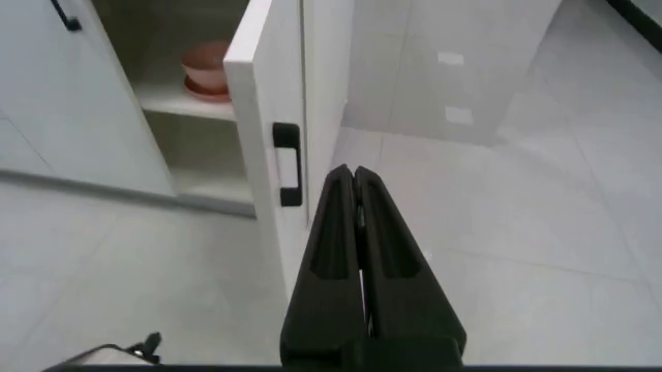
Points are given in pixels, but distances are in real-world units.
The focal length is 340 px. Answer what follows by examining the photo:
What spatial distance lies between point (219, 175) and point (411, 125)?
71.3 centimetres

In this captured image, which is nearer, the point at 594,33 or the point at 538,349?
the point at 538,349

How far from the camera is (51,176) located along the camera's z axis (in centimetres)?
107.3

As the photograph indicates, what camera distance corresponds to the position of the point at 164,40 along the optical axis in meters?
0.91

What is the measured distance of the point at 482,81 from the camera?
1072 mm

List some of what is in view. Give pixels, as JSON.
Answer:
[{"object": "black handle", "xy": [287, 163]}]

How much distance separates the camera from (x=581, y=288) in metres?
0.85

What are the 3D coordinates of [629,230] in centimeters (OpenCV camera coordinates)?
(87.1, 12.9, 95.7)

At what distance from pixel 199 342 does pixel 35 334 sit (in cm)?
41.0

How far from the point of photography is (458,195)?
1047mm

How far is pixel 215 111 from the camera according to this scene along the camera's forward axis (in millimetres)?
716

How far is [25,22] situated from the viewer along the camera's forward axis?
0.61m

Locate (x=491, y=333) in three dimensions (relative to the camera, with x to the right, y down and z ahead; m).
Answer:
(0.385, 0.350, 0.788)

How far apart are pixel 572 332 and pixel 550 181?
0.49m

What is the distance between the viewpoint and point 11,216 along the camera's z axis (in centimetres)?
103.3

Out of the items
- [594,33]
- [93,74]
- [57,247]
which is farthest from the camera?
[594,33]

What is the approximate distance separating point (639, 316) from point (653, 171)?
1.877 feet

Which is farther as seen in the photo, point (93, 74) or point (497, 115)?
point (497, 115)
